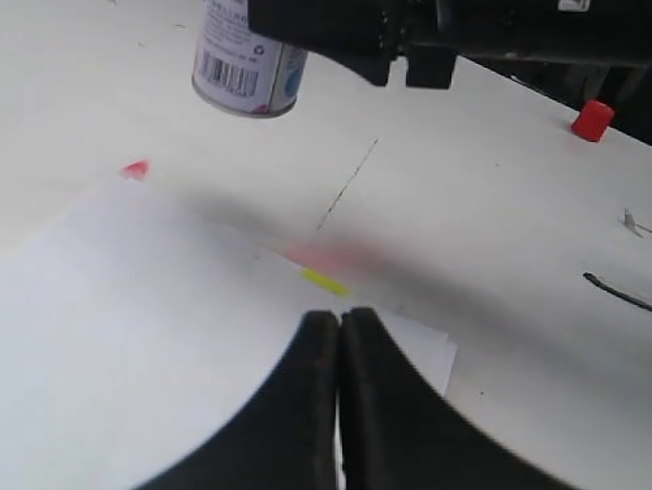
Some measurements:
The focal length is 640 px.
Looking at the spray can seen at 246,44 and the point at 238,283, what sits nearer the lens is the spray can seen at 246,44.
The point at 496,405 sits 14.5 inches from the camera.
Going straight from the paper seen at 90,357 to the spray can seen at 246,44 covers 6.1 inches.
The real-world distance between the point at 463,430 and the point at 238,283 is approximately 11.4 inches.
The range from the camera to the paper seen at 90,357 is 11.6 inches.
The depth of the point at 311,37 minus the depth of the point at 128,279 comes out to -3.0 inches.
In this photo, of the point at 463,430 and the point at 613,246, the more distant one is the point at 613,246.
